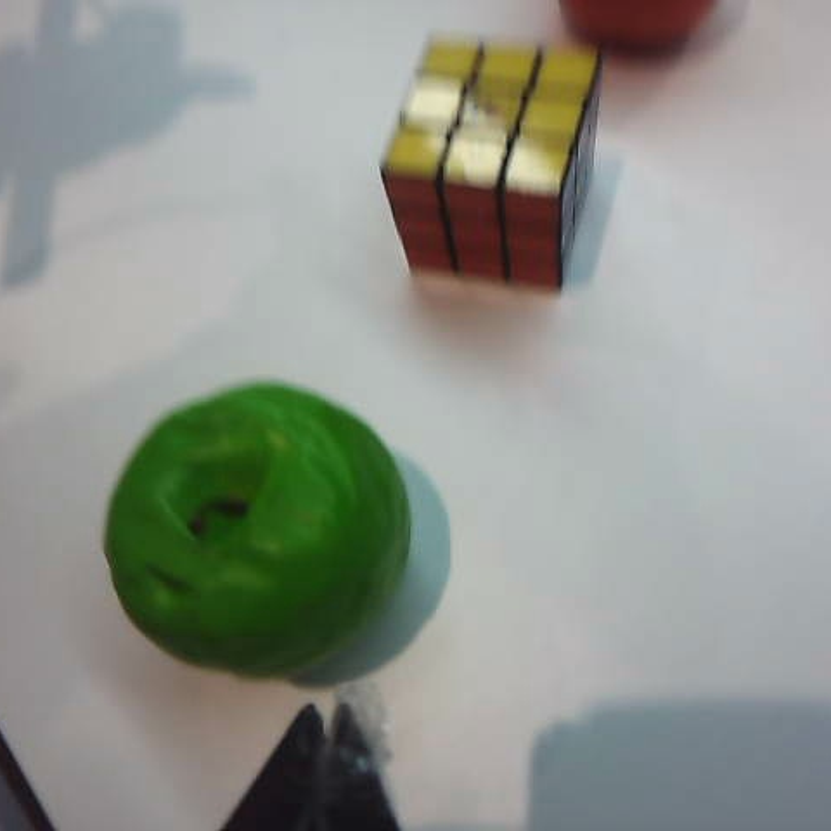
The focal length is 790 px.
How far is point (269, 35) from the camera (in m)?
0.35
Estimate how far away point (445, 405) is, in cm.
26.7
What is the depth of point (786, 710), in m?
0.21
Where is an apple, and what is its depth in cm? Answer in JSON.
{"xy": [257, 530], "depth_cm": 18.8}
